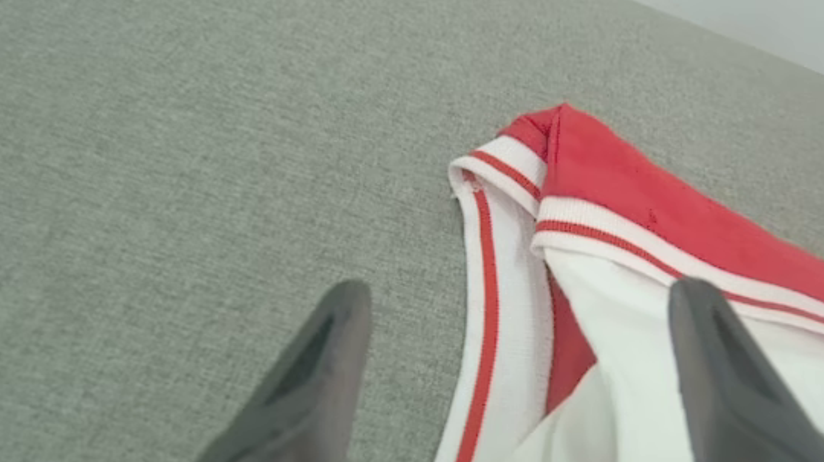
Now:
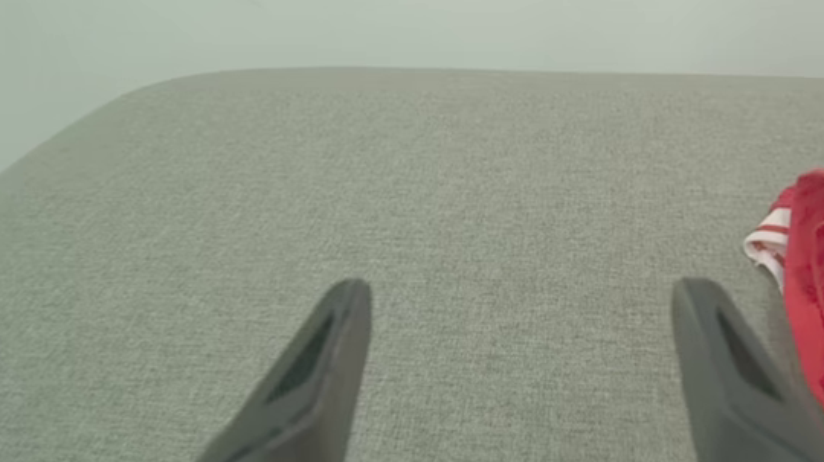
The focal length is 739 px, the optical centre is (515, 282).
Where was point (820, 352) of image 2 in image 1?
hidden
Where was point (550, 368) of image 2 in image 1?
[453, 343]
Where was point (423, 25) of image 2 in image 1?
out of view
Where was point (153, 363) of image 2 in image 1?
out of view
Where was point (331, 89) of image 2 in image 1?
out of view
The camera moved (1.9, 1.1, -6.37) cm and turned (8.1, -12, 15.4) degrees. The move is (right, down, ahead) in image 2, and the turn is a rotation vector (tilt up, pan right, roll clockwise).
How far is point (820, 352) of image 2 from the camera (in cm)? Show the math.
In image 1: hidden, so can't triangulate
Estimated depth ≈ 22.1 cm
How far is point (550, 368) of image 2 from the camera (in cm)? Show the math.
In image 1: (453, 343)
Lens distortion: small
Corrected for the turn = (453, 343) rotated by (-8.1, 12, -15.4) degrees = (641, 444)
Disparity in x = 641 − 550 = 91 px
Pixels from centre = 641 − 515 = 126 px
Depth = (focal length × move right − pixels from centre × move ahead) ÷ disparity = (739 × 1.9 − 126 × (-6.37)) ÷ 91 = (1404.1 − (-802.62)) ÷ 91 = 2206.72 ÷ 91 = 24.2 cm
